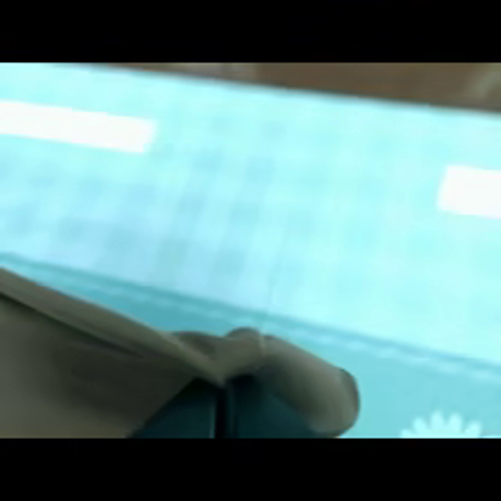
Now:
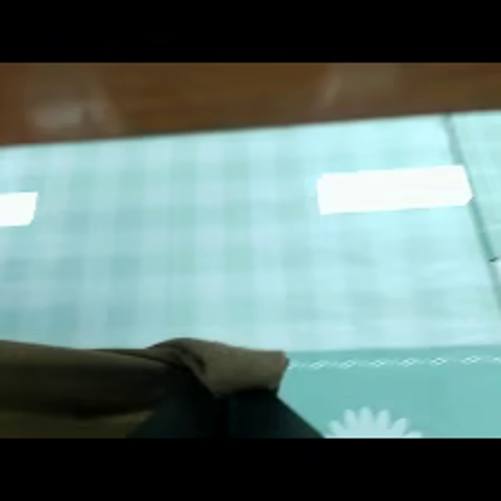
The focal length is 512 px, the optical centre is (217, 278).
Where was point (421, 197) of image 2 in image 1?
out of view
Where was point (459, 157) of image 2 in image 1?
out of view
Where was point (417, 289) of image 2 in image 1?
out of view
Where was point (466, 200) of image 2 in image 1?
out of view
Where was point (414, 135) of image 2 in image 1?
out of view
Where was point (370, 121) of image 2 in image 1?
out of view
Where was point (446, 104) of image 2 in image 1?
out of view
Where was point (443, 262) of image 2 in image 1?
out of view
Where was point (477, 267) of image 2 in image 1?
out of view
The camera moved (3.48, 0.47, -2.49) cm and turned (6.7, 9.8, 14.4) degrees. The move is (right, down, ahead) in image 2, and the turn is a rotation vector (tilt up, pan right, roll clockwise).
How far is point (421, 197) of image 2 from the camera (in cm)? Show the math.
Match in image 1: out of view, so can't triangulate
Depth by eye ≈ 73.3 cm
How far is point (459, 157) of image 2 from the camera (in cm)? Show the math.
Match in image 1: out of view, so can't triangulate
Depth by eye ≈ 75.6 cm
